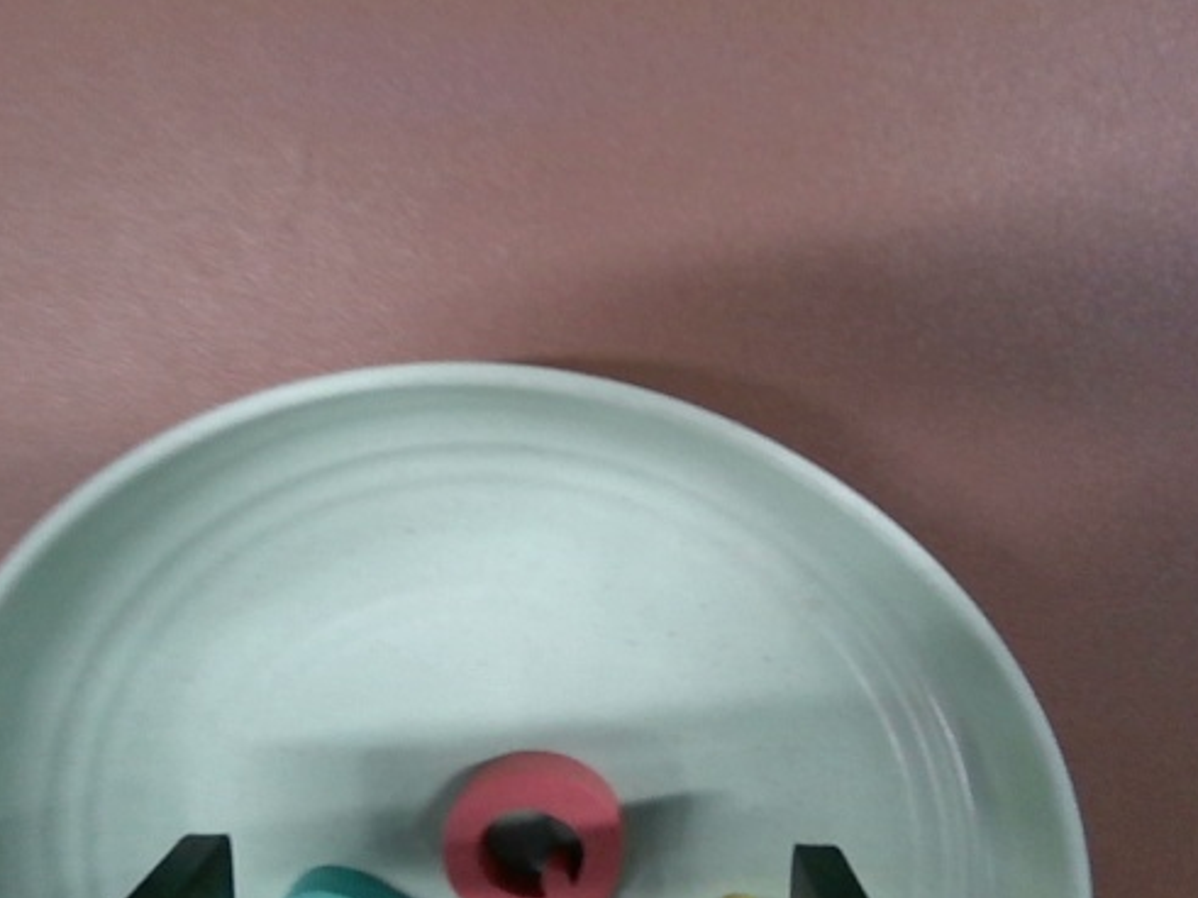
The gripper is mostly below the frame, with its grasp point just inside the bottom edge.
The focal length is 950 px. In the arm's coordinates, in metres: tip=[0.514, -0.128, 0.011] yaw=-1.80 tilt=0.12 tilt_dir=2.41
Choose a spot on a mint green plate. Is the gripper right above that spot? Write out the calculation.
Mint green plate: at (357, 584)
Spot straight below the gripper: (518, 871)
Error right in the image ≈ -0.028 m
Error up in the image ≈ 0.052 m
Image right, in the arm's axes = (cos(yaw), sin(yaw)) = (cos(-1.80), sin(-1.80)) = (-0.227, -0.974)
Image up, in the arm's axes = (-sin(yaw), cos(yaw)) = (0.974, -0.227)
Move = error right × image right + error up × image up = -0.028 × (-0.227, -0.974) + 0.052 × (0.974, -0.227) = (0.057, 0.015) m
Goal = tip + move = (0.514, -0.128) + (0.057, 0.015) = (0.571, -0.113) m
Distance to move = √(0.057² + 0.015²) = 0.059 m
Lined up (within 0.02 m)? 0.059 ≥ 0.02, so no
